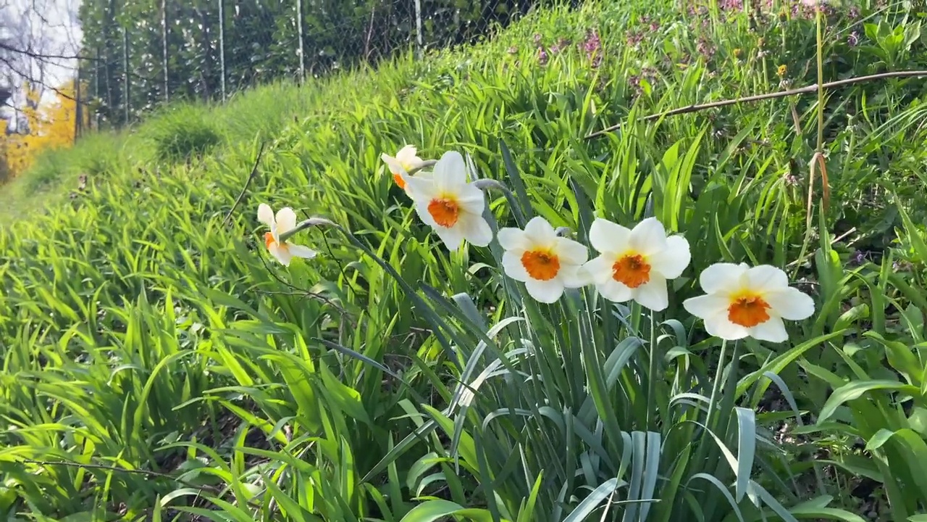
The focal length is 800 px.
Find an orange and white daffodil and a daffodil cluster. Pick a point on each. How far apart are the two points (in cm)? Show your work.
Orange and white daffodil: at (748, 302), depth ≈ 43.0 cm
Daffodil cluster: at (568, 257), depth ≈ 44.7 cm
Difference in the image plane ≈ 9.7 cm
Depth difference = 44.7 − 43.0 = 1.7 cm
Total distance = √(difference in the image plane² + depth difference²) = √(9.7² + 1.7²) = 9.8 cm
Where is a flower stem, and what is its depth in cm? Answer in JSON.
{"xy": [652, 376], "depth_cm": 48.9}
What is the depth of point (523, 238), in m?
0.449
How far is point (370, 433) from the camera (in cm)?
61.4
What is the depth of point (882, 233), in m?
0.702
